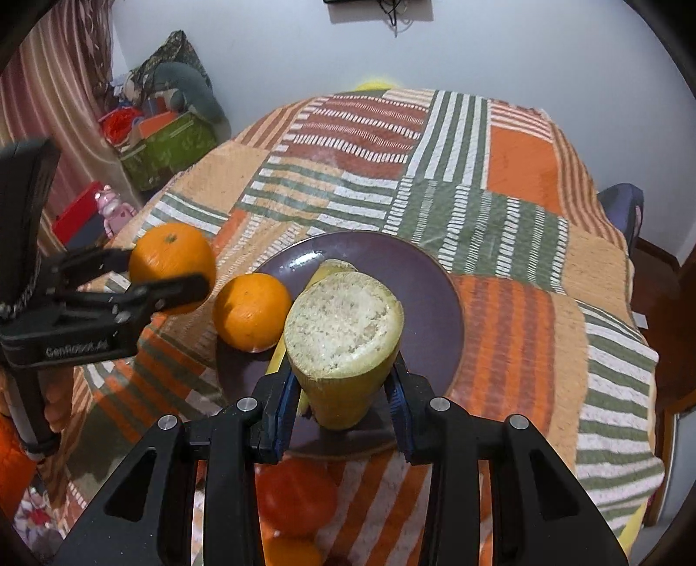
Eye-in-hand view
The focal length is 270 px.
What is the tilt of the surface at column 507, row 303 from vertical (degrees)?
about 90 degrees
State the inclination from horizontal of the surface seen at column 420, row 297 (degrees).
about 16 degrees
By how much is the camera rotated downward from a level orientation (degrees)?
about 47 degrees
